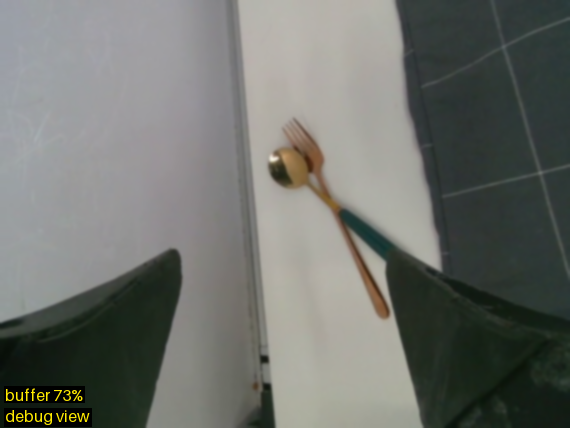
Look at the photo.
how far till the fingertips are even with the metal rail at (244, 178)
261 millimetres
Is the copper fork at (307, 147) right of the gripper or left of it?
right
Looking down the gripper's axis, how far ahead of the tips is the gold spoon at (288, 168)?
180 millimetres
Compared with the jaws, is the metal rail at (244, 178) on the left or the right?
left
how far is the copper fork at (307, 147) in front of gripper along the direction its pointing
205 millimetres
